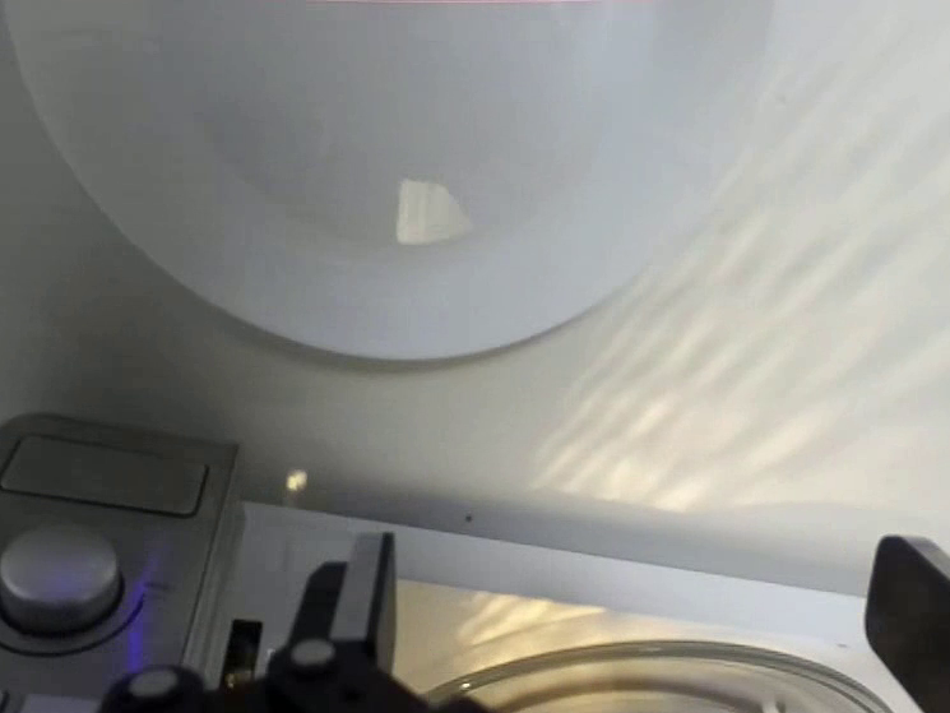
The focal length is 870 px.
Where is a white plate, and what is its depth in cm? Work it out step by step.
Location: (403, 174)
Opposite edges: (79, 179), (719, 179)
Size in the image = 719 - 79 = 640 px
Real size ≈ 18.3 cm
Depth = focal length × real size / size in the image = 870 × 18.3 / 640 = 24.9 cm
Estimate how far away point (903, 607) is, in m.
0.153
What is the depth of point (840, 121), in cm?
25.5
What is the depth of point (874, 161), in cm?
26.3
